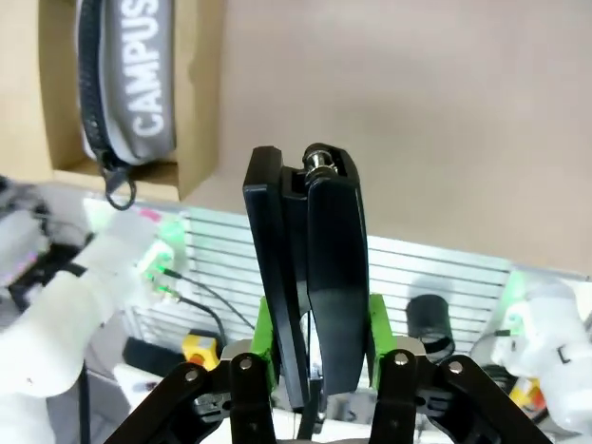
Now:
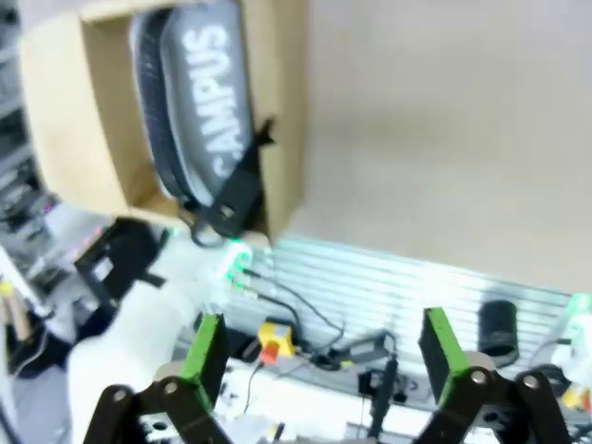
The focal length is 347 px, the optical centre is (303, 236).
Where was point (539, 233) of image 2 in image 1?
[453, 189]
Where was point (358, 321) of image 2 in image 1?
hidden
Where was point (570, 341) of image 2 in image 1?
[509, 333]
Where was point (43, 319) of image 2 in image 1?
out of view
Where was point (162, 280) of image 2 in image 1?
[83, 270]
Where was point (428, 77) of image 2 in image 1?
[331, 37]
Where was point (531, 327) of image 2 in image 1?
[466, 324]
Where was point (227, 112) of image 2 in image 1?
[151, 75]
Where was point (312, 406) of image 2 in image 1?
hidden
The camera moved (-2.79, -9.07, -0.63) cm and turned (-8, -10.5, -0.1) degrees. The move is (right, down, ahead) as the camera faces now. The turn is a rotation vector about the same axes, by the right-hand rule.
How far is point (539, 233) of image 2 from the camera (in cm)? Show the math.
Match in image 1: (453, 189)
Lens distortion: too large to triangulate
Depth ≈ 30.0 cm
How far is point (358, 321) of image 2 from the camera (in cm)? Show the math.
Match in image 1: hidden, so can't triangulate
Depth ≈ 71.5 cm
